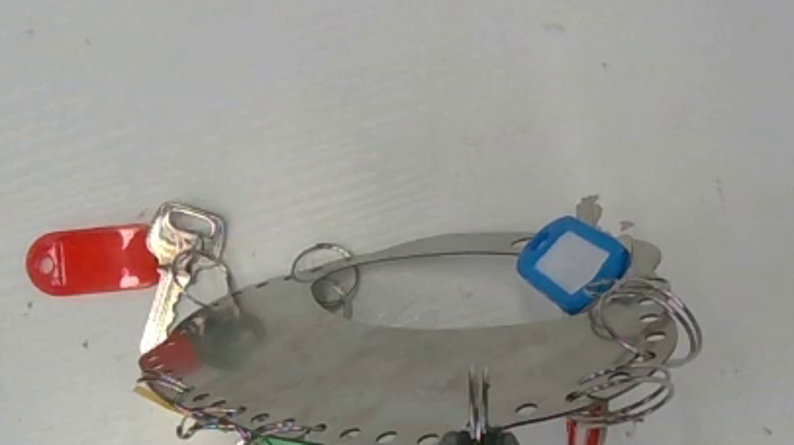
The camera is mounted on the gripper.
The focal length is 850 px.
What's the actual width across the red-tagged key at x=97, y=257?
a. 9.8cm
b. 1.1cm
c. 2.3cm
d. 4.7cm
c
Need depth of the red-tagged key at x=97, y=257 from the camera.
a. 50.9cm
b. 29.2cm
b
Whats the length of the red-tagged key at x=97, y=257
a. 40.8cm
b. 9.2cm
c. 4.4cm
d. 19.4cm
c
